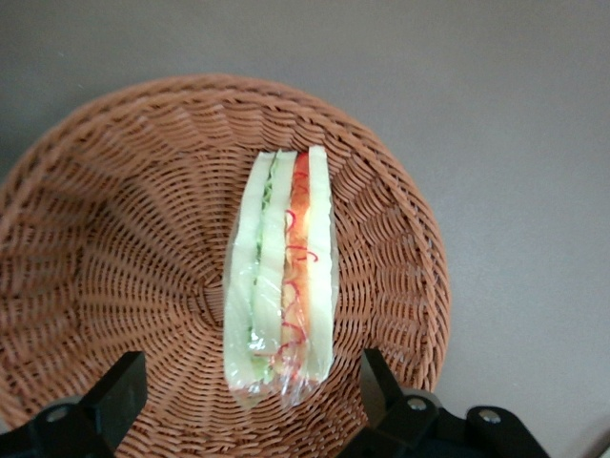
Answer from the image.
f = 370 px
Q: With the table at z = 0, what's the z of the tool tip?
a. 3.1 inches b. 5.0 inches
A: b. 5.0 inches
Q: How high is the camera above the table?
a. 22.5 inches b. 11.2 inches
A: b. 11.2 inches
